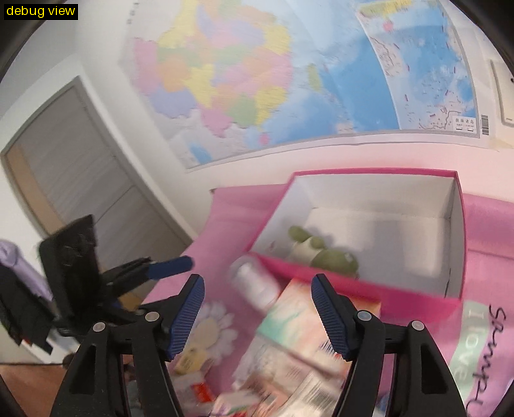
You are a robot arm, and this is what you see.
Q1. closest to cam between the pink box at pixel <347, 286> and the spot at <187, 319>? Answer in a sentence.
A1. The spot at <187, 319> is closer to the camera.

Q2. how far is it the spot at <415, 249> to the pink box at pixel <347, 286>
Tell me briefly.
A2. Close to 5.6 inches.

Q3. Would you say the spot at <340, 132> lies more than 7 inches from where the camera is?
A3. yes

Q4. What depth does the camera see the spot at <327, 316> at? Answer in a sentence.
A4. It's about 3.3 inches away.

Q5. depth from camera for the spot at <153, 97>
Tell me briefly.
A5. Somewhere near 20.4 inches.

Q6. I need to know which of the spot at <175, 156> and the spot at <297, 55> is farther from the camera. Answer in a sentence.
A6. The spot at <175, 156> is farther.

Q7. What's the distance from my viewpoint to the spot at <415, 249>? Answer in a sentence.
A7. The spot at <415, 249> sits about 8.7 inches away.

